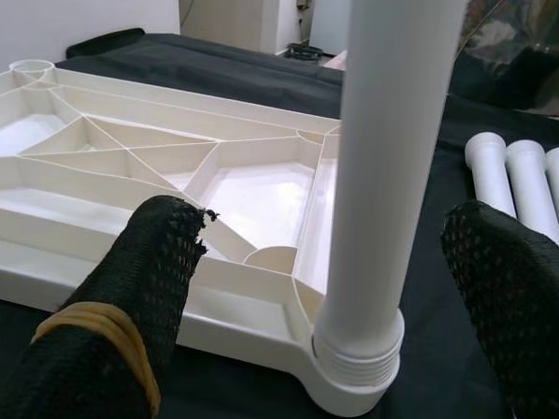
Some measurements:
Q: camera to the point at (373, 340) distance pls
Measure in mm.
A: Roughly 197 millimetres.
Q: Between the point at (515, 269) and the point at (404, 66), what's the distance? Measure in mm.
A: Roughly 79 millimetres.
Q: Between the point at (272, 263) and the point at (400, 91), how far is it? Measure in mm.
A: Roughly 169 millimetres.
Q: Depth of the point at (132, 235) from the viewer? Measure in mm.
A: Roughly 78 millimetres.
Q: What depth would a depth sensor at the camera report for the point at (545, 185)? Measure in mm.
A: Roughly 413 millimetres.
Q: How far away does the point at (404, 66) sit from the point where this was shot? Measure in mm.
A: Roughly 123 millimetres.
